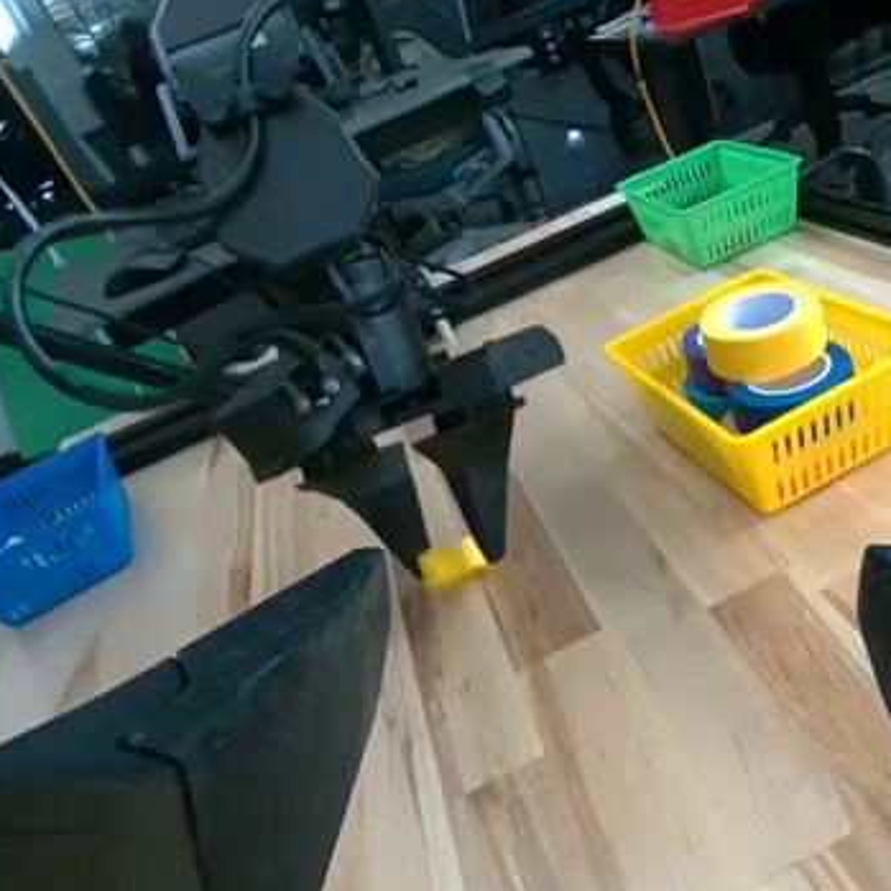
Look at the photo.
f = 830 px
The horizontal direction the blue basket located at [42, 534] must move in the image to reach the green basket located at [705, 231] is right.
the green basket located at [705, 231] is the destination; in depth from the camera, the tape located at [762, 322] goes farther
In the photo, the tape located at [762, 322] appears, relative to the blue basket located at [42, 534], more to the right.
the on-screen vertical direction for getting the blue basket located at [42, 534] to the green basket located at [705, 231] is up
For the tape located at [762, 322] versus the blue basket located at [42, 534] in the camera frame, the vertical direction is up.
